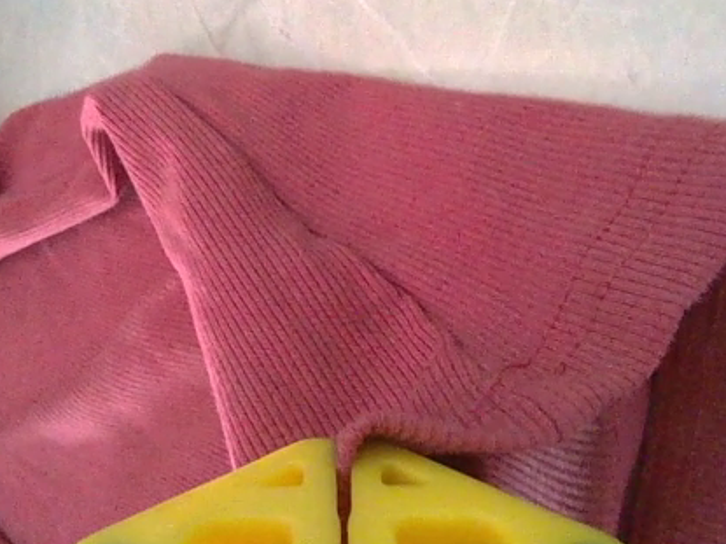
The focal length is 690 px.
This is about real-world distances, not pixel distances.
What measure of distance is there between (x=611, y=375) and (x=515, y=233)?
1.18 inches

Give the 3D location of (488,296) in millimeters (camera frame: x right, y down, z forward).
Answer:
(22, 4, 125)

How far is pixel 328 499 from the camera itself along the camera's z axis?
7.4 centimetres

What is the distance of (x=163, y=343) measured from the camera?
0.192m

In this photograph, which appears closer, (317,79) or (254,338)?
(254,338)

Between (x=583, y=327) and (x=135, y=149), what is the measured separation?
106 mm

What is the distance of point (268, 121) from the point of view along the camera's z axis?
15.7cm

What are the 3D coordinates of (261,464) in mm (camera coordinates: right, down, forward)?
(-12, 23, 83)

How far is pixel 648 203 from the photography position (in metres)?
0.111

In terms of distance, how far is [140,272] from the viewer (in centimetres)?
20.3

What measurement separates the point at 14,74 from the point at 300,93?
16.2 centimetres

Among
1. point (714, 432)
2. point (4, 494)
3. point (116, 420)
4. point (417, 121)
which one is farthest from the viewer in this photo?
point (4, 494)

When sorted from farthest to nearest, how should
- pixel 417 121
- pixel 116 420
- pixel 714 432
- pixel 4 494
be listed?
pixel 4 494, pixel 116 420, pixel 417 121, pixel 714 432

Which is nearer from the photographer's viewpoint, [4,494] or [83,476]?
[83,476]

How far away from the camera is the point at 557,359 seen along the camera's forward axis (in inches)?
4.49

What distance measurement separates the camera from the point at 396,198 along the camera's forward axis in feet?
0.461

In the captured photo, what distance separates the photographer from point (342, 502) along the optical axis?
0.075 m

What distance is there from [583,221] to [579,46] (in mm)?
33

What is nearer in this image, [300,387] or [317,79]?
[300,387]

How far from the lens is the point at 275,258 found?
5.33 inches

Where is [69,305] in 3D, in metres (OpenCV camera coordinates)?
(-0.099, 0.011, 0.227)

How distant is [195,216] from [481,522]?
93 millimetres
